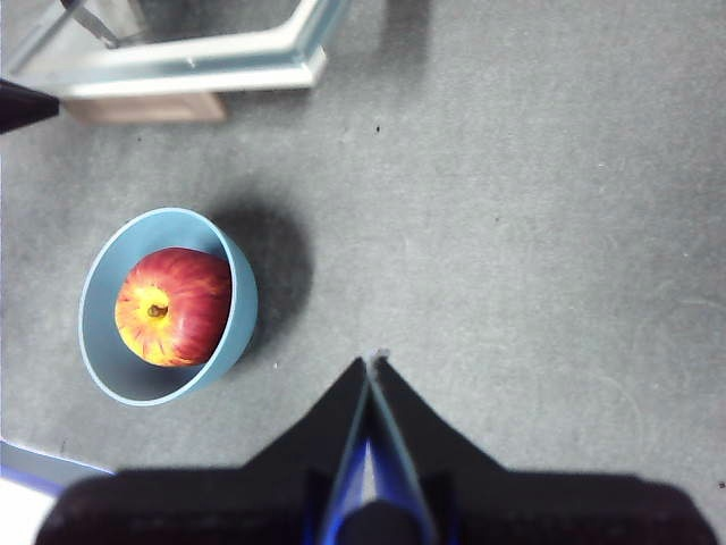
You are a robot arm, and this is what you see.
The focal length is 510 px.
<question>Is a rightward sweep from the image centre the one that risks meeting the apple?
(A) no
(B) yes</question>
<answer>(A) no</answer>
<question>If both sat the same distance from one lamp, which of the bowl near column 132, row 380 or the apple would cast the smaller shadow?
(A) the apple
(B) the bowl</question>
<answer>(A) the apple</answer>
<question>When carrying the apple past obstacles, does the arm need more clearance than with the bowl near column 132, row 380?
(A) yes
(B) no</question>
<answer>(B) no</answer>
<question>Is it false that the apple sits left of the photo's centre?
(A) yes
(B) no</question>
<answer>(B) no</answer>
